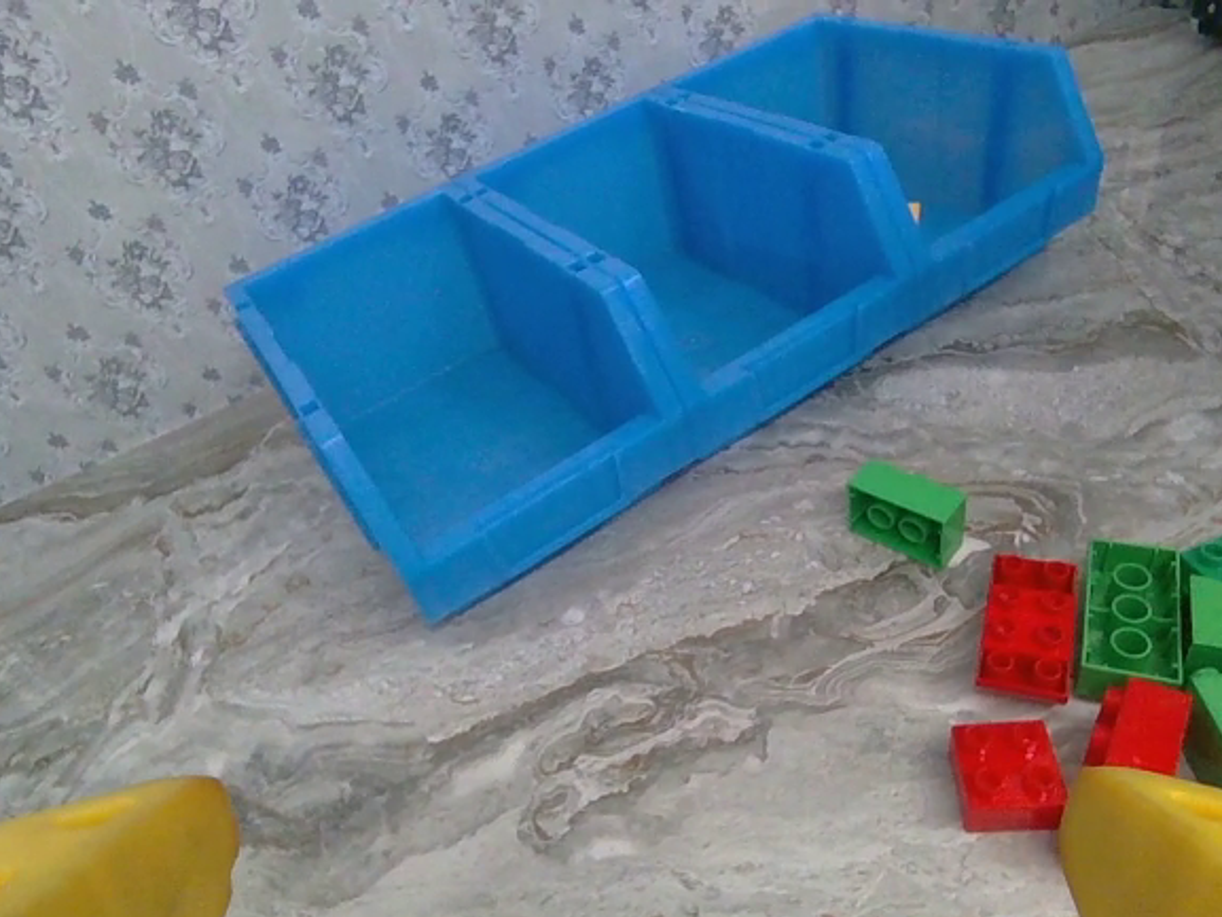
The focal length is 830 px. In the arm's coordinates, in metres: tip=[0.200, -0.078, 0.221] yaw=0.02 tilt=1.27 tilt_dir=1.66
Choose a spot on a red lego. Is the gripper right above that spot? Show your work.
Red lego: at (1009, 774)
Going straight down, the gripper lands: below the picture
Gap right in the picture ~ 0.086 m
Gap up in the picture ~ 0.100 m
Picture right, in the arm's axes = (cos(yaw), sin(yaw)) = (cos(0.02), sin(0.02)) = (1.000, 0.020)
Picture up, in the arm's axes = (-sin(yaw), cos(yaw)) = (-0.020, 1.000)
Move = gap right * picture right + gap up * picture up = 0.086 * (1.000, 0.020) + 0.100 * (-0.020, 1.000) = (0.084, 0.102) m
Target = tip + move = (0.200, -0.078) + (0.084, 0.102) = (0.284, 0.024) m
Distance to move = sqrt(0.084**2 + 0.102**2) = 0.132 m
Lined up (within 0.02 m)? 0.132 >= 0.02, so no
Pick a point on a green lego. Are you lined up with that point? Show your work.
Green lego: at (909, 513)
Going straight down, the gripper lands: below the picture
Gap right in the picture ~ 0.080 m
Gap up in the picture ~ 0.221 m
Picture right, in the arm's axes = (cos(yaw), sin(yaw)) = (cos(0.02), sin(0.02)) = (1.000, 0.020)
Picture up, in the arm's axes = (-sin(yaw), cos(yaw)) = (-0.020, 1.000)
Move = gap right * picture right + gap up * picture up = 0.080 * (1.000, 0.020) + 0.221 * (-0.020, 1.000) = (0.076, 0.223) m
Target = tip + move = (0.200, -0.078) + (0.076, 0.223) = (0.276, 0.145) m
Distance to move = sqrt(0.076**2 + 0.223**2) = 0.236 m
Lined up (within 0.02 m)? 0.236 >= 0.02, so no
